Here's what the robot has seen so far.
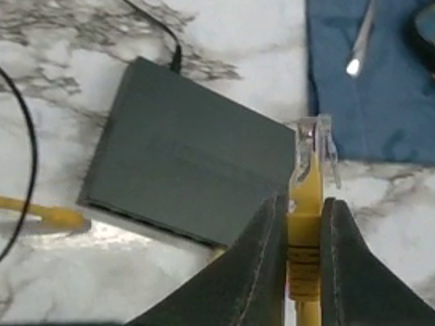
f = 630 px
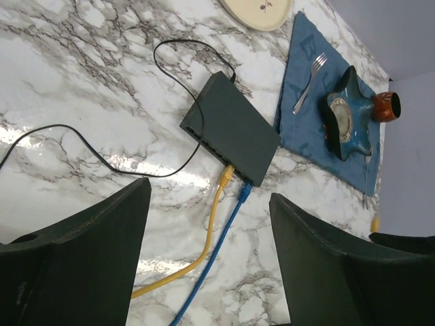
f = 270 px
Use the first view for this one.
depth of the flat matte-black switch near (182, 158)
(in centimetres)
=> The picture puts the flat matte-black switch near (182, 158) at a depth of 41.9 centimeters.
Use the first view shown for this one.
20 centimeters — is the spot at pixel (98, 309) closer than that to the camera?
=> No
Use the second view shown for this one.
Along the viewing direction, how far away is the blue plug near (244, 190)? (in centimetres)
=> The range from the camera to the blue plug near (244, 190) is 41.3 centimeters.
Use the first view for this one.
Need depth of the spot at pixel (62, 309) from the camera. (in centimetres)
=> The spot at pixel (62, 309) appears at a camera distance of 39.4 centimeters.
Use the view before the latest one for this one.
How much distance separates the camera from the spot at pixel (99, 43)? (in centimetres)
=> The distance between the lens and the spot at pixel (99, 43) is 43.4 centimeters.
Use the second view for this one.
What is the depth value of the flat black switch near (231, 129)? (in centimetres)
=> Seen from the camera, the flat black switch near (231, 129) lies at a depth of 38.8 centimeters.
